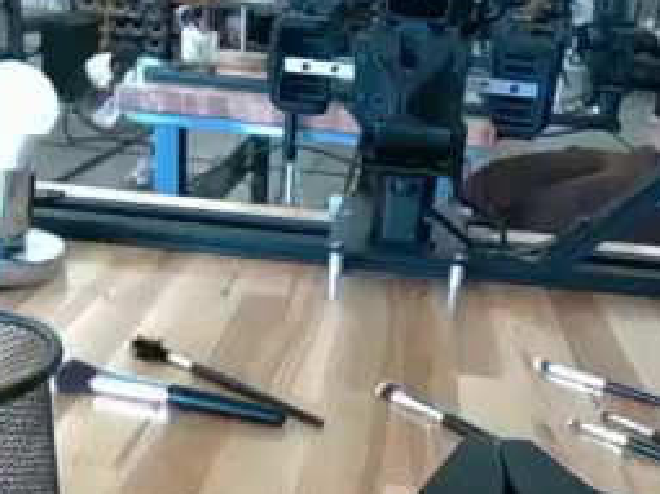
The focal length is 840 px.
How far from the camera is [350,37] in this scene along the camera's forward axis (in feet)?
1.94

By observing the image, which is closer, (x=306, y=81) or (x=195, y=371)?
(x=195, y=371)

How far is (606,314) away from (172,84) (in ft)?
4.27

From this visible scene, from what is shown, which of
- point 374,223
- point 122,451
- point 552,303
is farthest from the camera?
point 374,223

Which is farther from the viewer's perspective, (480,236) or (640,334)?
(480,236)

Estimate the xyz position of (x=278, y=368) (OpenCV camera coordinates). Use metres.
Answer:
(-0.032, 0.079, 0.545)

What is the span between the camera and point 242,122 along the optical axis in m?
1.76

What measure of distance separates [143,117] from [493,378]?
1.38 m

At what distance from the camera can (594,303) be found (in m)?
0.71

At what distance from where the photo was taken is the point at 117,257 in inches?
28.91

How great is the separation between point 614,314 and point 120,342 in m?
0.39

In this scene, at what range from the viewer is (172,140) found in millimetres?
1816

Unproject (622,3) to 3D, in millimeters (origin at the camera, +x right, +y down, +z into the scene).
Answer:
(1219, -1009, 3481)

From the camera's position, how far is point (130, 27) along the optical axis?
520.3cm

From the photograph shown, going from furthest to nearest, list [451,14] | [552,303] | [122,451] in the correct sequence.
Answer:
[552,303] → [451,14] → [122,451]

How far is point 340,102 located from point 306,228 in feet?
0.74

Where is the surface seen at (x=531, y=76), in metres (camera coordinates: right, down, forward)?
(0.143, -0.120, 0.595)

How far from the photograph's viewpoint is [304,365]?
0.55 metres

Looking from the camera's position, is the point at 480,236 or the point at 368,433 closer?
the point at 368,433

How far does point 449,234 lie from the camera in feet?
2.52

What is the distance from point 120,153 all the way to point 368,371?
13.252ft

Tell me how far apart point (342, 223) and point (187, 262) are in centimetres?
14.0

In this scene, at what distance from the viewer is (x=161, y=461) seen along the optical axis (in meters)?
0.43
